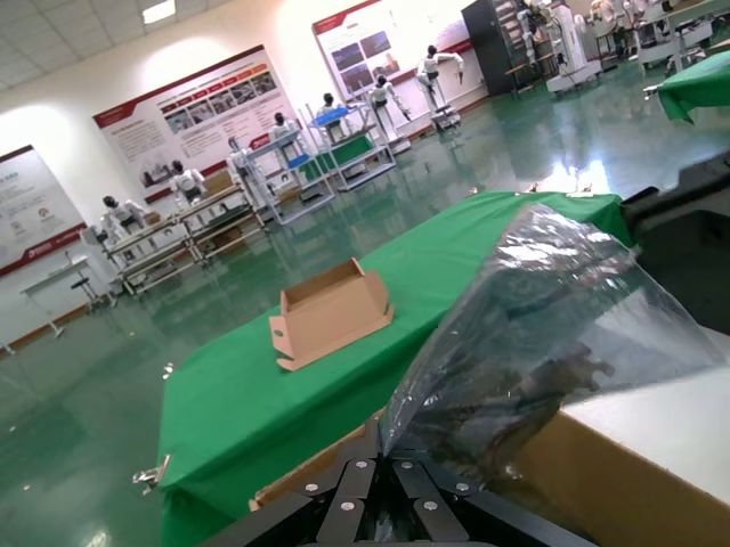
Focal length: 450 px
The estimated distance from the surface at <456, 258> to the surface at <187, 87> is 7.78 m.
From the camera, the surface at <154, 150> is more distant than the surface at <456, 258> by 6.33 m.
The camera sees the surface at <187, 87> at a depth of 7.53 m.
Between the surface at <95, 242> and the surface at <568, 34>, the one lying at greater depth is the surface at <95, 242>.
The surface at <501, 80> is at a depth of 8.13 m.
